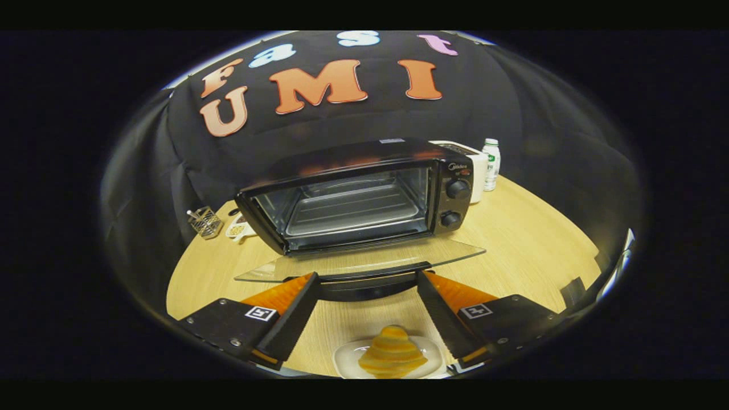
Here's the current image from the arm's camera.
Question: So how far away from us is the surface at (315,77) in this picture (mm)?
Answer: It's about 531 mm away.

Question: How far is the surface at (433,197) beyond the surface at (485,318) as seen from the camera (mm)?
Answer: Around 228 mm deeper.

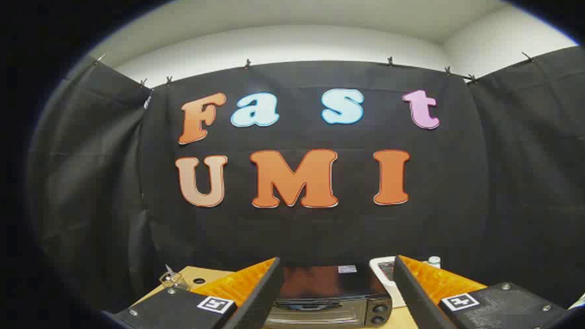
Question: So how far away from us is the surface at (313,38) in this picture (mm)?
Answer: It's about 1272 mm away.

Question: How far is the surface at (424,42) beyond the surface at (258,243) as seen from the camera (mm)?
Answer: Around 298 mm deeper.

